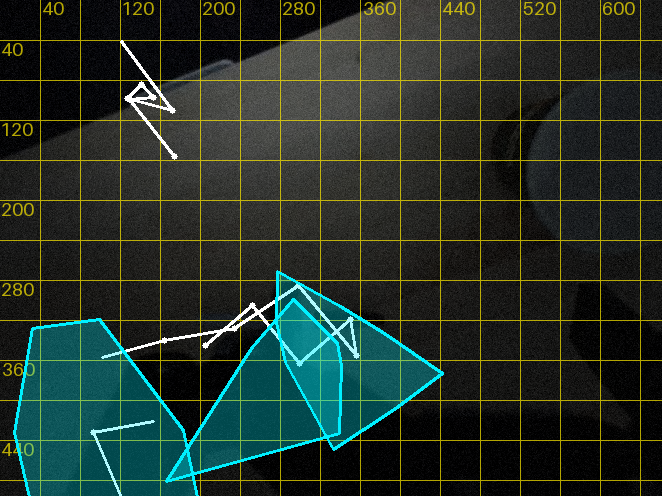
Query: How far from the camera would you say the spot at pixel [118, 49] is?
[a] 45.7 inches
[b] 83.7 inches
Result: a
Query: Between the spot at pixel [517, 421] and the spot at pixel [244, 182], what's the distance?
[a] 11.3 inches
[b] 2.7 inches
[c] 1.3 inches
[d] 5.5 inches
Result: a
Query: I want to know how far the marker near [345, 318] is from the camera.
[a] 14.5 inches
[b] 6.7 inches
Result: a
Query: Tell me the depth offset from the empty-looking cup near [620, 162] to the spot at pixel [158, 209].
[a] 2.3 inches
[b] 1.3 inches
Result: a
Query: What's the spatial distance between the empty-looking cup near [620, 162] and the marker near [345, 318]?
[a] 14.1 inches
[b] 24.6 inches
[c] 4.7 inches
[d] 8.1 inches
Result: d
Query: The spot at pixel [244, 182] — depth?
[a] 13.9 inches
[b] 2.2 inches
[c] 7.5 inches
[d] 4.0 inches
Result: a
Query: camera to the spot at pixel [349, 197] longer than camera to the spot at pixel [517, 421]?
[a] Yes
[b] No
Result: a
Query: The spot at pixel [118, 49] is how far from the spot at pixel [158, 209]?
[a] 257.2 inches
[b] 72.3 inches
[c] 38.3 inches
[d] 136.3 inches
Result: c
